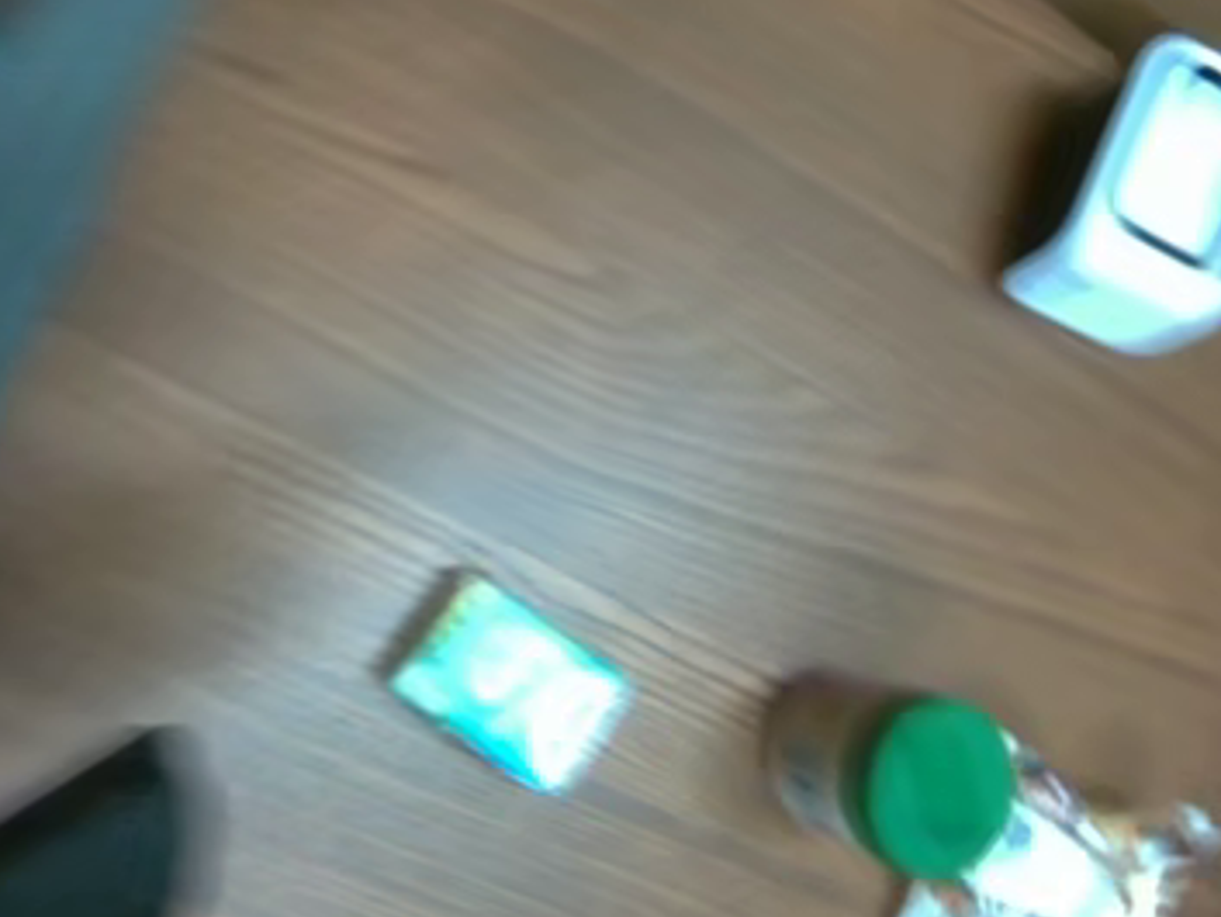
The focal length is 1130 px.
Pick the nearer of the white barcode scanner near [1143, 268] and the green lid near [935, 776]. The green lid.
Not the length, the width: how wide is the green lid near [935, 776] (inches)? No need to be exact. About 3 in.
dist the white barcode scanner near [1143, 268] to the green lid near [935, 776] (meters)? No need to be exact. 0.25 m or so.
